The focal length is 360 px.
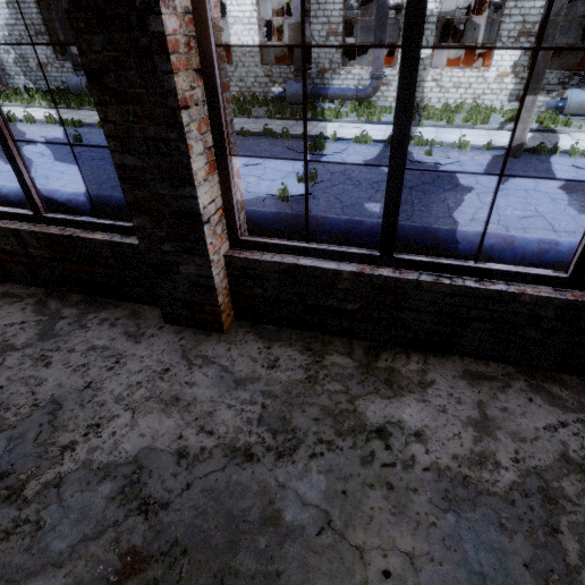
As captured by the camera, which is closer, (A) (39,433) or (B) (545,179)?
(A) (39,433)

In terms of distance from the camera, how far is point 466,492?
2.08m

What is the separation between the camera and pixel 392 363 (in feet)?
9.49

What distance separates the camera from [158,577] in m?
1.88

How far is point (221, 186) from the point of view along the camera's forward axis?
2.77 meters

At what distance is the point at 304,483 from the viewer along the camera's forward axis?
7.19 feet

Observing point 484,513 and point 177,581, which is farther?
point 484,513

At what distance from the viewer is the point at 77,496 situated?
2.23 m

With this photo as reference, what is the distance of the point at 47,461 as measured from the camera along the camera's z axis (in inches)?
95.0

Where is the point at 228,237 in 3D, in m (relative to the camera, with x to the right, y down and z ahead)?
(-0.52, -0.46, 3.04)

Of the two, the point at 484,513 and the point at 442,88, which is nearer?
the point at 484,513

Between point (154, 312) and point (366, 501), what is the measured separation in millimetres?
2489

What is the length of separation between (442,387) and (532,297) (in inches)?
35.6

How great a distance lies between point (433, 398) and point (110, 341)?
270 cm

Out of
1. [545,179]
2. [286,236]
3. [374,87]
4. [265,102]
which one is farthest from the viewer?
[265,102]

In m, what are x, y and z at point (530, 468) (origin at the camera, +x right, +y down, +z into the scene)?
(1.46, 1.08, 2.16)

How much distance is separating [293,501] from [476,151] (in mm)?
12987

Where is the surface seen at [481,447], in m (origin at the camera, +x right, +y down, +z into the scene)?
(1.22, 0.99, 2.29)

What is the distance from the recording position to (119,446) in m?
2.47

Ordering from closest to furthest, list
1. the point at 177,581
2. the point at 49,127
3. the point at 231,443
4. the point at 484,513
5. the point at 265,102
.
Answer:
the point at 177,581, the point at 484,513, the point at 231,443, the point at 49,127, the point at 265,102

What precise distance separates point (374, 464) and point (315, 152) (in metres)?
11.4

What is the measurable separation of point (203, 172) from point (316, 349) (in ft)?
5.36

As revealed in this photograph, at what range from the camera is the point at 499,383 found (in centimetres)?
267
